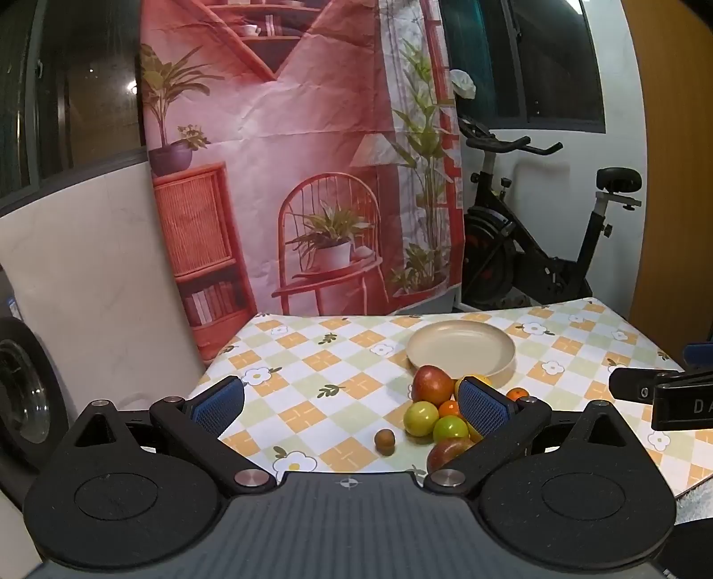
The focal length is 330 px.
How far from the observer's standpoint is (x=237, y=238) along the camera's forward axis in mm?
934

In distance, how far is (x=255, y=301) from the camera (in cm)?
102.4

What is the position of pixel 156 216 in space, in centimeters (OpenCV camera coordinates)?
(-68.2, -29.8, 101.1)

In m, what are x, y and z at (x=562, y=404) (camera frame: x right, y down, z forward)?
(0.320, 0.155, 0.409)

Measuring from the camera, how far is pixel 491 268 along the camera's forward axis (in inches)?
60.36

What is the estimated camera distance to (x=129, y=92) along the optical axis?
2.939ft

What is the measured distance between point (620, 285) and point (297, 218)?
1.489 metres

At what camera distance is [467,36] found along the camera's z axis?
60.39 inches

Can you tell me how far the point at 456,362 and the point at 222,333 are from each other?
2.358ft

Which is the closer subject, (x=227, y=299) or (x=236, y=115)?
(x=236, y=115)

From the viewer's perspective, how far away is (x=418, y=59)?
1099 millimetres

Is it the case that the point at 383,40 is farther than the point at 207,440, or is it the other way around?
the point at 383,40

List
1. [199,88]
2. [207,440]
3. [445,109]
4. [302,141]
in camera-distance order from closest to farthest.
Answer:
[207,440] < [199,88] < [302,141] < [445,109]

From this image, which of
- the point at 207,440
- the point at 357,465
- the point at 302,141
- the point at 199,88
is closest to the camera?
the point at 207,440

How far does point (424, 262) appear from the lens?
4.654ft

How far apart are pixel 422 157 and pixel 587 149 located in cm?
82.5

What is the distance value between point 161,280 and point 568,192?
71.88 inches

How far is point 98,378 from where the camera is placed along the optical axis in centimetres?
101.0

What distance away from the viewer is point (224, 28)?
687 millimetres

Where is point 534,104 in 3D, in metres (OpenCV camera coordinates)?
(0.999, -1.057, 1.355)

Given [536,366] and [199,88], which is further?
[199,88]

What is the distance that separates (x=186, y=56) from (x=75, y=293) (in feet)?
2.865

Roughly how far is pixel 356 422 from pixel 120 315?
1031 millimetres
